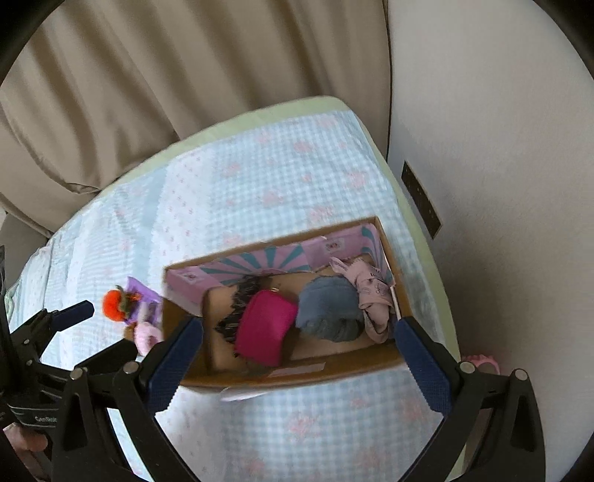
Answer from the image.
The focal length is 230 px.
1. Checking: how far is the beige curtain located at (185, 73) from my camera right now in centimeters?
48.3
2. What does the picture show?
A robot gripper's view of an open cardboard box holding rolled-up cloth items, on a pale blue checked cover with a few small colourful objects beside it.
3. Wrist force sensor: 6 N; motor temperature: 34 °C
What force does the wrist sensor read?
The wrist force sensor reads 6 N.
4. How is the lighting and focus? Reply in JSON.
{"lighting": "soft and fairly even", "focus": "mostly sharp"}
